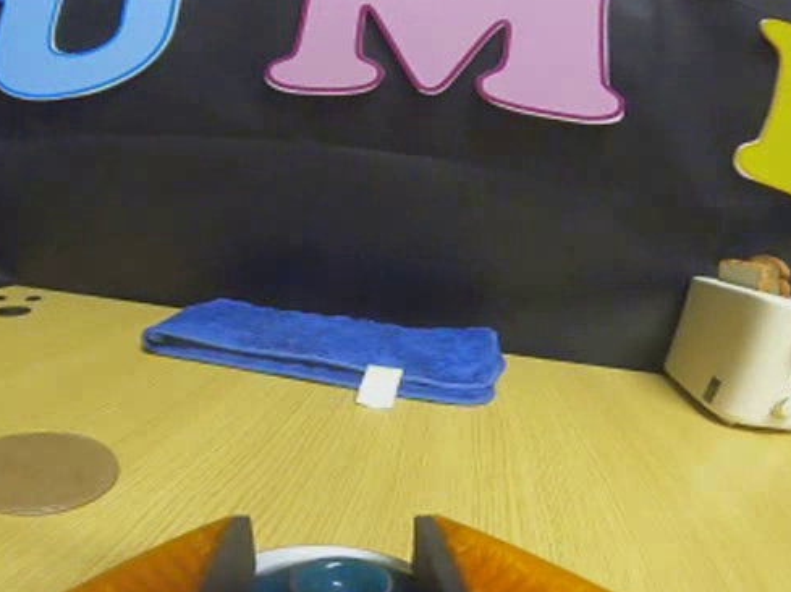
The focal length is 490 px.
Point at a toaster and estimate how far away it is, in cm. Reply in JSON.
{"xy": [735, 345], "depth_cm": 33.9}
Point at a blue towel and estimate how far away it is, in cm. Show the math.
Pixel: (232, 334)
Opposite edges: (148, 331), (502, 369)
Size in pixels = sqrt((502 - 148)^2 + (369 - 331)^2) = 356 px
True size: about 33.7 cm
Distance from the camera = focal length * true size / size in pixels = 490 * 33.7 / 356 = 46.4 cm
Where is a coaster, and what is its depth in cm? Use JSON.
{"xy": [29, 471], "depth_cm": 22.4}
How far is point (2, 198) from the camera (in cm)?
52.2
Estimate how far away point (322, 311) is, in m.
0.562
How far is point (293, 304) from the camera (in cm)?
56.3
